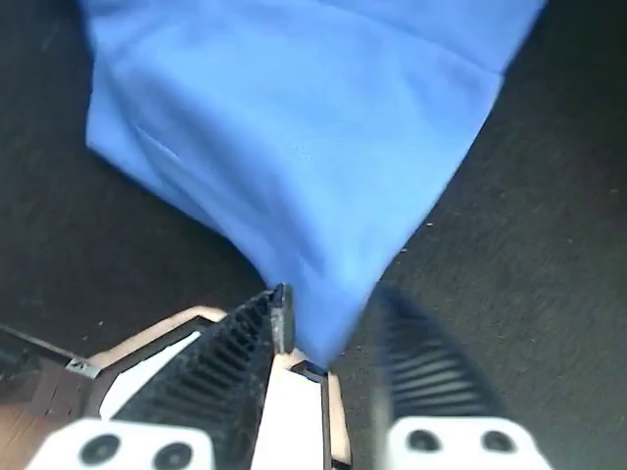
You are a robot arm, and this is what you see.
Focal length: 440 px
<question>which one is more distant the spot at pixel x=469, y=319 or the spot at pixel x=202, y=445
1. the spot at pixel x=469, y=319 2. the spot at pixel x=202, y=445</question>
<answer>1</answer>
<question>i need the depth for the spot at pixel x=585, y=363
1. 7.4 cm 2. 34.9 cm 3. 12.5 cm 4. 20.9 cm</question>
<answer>4</answer>
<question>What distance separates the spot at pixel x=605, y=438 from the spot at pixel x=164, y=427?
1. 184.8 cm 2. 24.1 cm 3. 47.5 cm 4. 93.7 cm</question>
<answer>2</answer>
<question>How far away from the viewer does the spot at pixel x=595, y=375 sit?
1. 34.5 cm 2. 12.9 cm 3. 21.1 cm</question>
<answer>3</answer>
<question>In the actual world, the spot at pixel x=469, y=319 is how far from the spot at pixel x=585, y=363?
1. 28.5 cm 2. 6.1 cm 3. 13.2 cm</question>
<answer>2</answer>
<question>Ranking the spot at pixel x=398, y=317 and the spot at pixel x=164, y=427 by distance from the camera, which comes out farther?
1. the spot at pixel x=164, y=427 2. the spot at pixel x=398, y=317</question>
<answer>2</answer>
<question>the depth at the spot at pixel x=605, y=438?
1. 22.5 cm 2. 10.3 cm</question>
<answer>1</answer>
